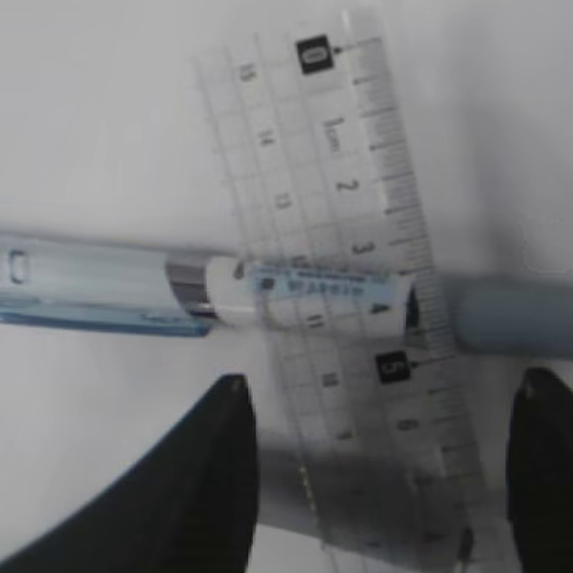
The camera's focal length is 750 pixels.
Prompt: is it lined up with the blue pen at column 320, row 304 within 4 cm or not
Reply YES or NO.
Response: YES

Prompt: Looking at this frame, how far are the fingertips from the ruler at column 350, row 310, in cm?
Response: 1.5 cm

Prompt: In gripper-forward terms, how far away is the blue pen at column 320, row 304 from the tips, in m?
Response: 0.005 m

